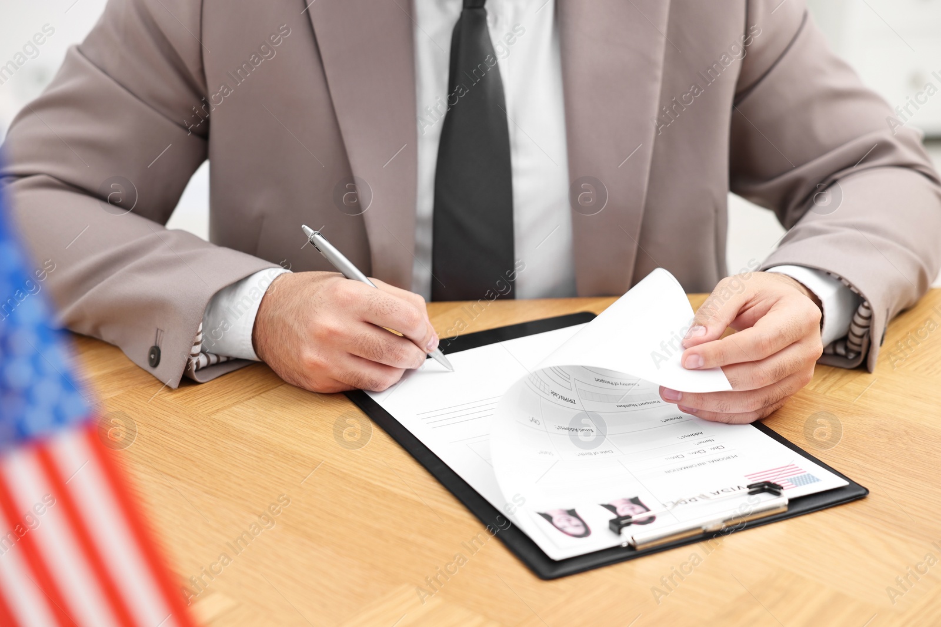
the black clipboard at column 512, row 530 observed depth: 570 mm
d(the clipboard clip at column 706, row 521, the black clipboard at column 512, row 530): 106 mm
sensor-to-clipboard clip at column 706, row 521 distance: 568 mm
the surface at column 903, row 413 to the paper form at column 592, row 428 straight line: 220 mm
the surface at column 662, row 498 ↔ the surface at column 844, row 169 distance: 506 mm
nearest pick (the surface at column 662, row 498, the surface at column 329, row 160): The surface at column 662, row 498
